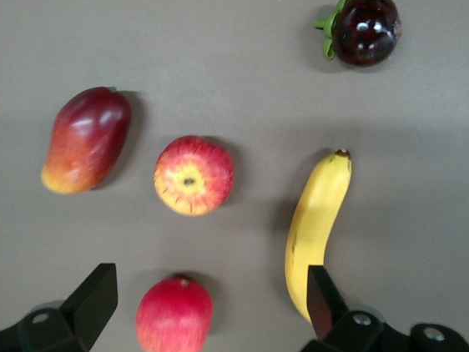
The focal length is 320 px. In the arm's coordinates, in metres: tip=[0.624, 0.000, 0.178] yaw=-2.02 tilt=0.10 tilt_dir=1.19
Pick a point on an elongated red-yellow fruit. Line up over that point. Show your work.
Elongated red-yellow fruit: at (91, 127)
Spot straight below the gripper: (239, 202)
Error right in the picture ≈ -0.129 m
Error up in the picture ≈ 0.082 m
Picture right, in the arm's axes = (cos(yaw), sin(yaw)) = (cos(-2.02), sin(-2.02)) = (-0.434, -0.901)
Picture up, in the arm's axes = (-sin(yaw), cos(yaw)) = (0.901, -0.434)
Move = error right × picture right + error up × picture up = -0.129 × (-0.434, -0.901) + 0.082 × (0.901, -0.434) = (0.130, 0.081) m
Target = tip + move = (0.624, 0.000) + (0.130, 0.081) = (0.754, 0.081) m
Length of the move = √(0.130² + 0.081²) = 0.153 m
Lined up before the move (within 0.02 m)? 0.153 ≥ 0.02, so no
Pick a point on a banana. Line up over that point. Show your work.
Banana: at (326, 186)
Spot straight below the gripper: (239, 202)
Error right in the picture ≈ 0.084 m
Error up in the picture ≈ 0.023 m
Picture right, in the arm's axes = (cos(yaw), sin(yaw)) = (cos(-2.02), sin(-2.02)) = (-0.434, -0.901)
Picture up, in the arm's axes = (-sin(yaw), cos(yaw)) = (0.901, -0.434)
Move = error right × picture right + error up × picture up = 0.084 × (-0.434, -0.901) + 0.023 × (0.901, -0.434) = (-0.016, -0.086) m
Target = tip + move = (0.624, 0.000) + (-0.016, -0.086) = (0.608, -0.086) m
Length of the move = √((-0.016)² + (-0.086)²) = 0.087 m
Lined up before the move (within 0.02 m)? 0.087 ≥ 0.02, so no
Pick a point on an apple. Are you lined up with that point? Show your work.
Apple: at (193, 177)
Spot straight below the gripper: (239, 202)
Error right in the picture ≈ -0.034 m
Error up in the picture ≈ 0.037 m
Picture right, in the arm's axes = (cos(yaw), sin(yaw)) = (cos(-2.02), sin(-2.02)) = (-0.434, -0.901)
Picture up, in the arm's axes = (-sin(yaw), cos(yaw)) = (0.901, -0.434)
Move = error right × picture right + error up × picture up = -0.034 × (-0.434, -0.901) + 0.037 × (0.901, -0.434) = (0.048, 0.015) m
Target = tip + move = (0.624, 0.000) + (0.048, 0.015) = (0.672, 0.015) m
Length of the move = √(0.048² + 0.015²) = 0.050 m
Lined up (within 0.02 m)? 0.050 ≥ 0.02, so no
